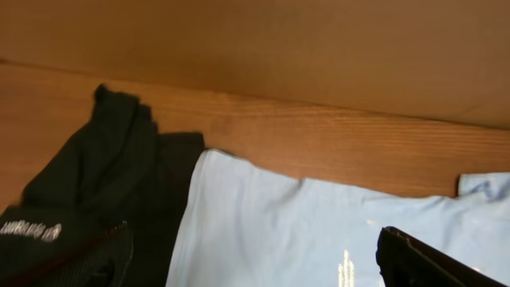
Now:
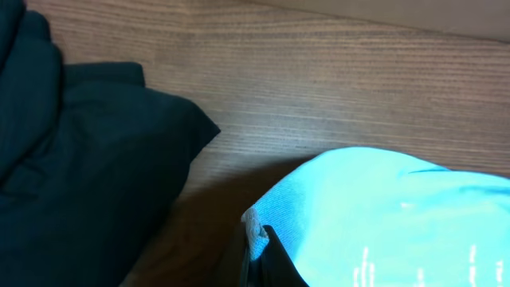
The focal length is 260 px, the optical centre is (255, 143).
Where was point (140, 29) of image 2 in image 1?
[202, 113]
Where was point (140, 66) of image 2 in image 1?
[202, 134]
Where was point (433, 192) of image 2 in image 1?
[388, 213]
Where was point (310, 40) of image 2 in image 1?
[303, 119]
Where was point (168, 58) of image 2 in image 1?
[218, 130]
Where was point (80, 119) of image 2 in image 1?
[168, 165]
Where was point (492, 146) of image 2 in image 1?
[426, 184]
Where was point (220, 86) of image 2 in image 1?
[249, 146]
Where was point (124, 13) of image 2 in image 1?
[193, 104]
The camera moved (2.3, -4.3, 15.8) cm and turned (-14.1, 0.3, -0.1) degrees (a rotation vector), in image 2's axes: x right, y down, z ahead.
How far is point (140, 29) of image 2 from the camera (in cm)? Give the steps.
Same point in image 1: (202, 113)
Lens distortion: small
Without the rotation = (202, 113) rotated by (14.1, -0.3, 0.1) degrees = (197, 45)
Disparity in x = 197 − 140 = 57 px
Pixels from centre = 197 − 255 = -58 px
Depth = (focal length × move right − pixels from centre × move ahead) / disparity = (260 × 2.3 − (-58) × 15.8) / 57 = (598 − (-916.4)) / 57 = 1514.4 / 57 = 26.6 cm
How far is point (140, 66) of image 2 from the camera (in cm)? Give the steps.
Same point in image 1: (202, 134)
Lens distortion: small
Without the rotation = (202, 134) rotated by (14.1, -0.3, 0.1) degrees = (198, 68)
Disparity in x = 198 − 140 = 58 px
Pixels from centre = 198 − 255 = -57 px
Depth = (focal length × move right − pixels from centre × move ahead) / disparity = (260 × 2.3 − (-57) × 15.8) / 58 = (598 − (-900.6)) / 58 = 1498.6 / 58 = 25.8 cm
